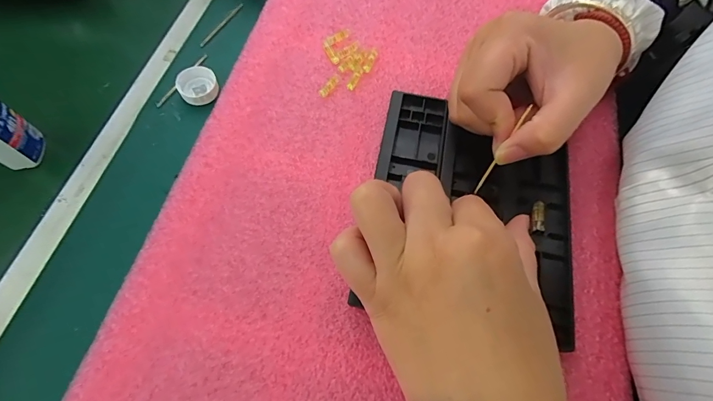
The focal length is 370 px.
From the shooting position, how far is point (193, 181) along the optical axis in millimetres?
251

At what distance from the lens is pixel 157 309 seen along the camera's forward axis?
21.7cm

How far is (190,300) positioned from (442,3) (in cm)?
31.2

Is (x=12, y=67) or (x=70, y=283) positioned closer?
(x=70, y=283)

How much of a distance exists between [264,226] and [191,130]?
0.12 meters

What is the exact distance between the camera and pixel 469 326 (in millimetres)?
148

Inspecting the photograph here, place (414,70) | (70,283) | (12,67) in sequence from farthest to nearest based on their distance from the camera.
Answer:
(12,67) > (414,70) > (70,283)

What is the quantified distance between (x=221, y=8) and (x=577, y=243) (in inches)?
13.81

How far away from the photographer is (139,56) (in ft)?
1.46

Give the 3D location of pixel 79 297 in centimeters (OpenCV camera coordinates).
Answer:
(-18.1, 6.3, 24.3)

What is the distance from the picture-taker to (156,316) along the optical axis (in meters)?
0.21

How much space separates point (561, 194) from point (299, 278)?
0.18m

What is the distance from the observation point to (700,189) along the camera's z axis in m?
0.19

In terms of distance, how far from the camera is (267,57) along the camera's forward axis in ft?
0.98

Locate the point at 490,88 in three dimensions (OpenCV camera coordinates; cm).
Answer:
(7.5, -6.3, 20.9)

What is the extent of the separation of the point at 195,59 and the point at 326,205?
0.613 feet

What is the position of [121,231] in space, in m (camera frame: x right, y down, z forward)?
(-0.167, 0.022, 0.265)

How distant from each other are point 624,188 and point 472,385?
15.6 cm

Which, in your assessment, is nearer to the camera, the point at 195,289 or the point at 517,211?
the point at 195,289

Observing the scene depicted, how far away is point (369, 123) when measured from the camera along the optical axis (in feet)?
0.91

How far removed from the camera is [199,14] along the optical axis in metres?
0.35

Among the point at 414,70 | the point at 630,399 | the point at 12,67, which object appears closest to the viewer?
the point at 630,399

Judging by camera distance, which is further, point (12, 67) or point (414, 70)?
point (12, 67)
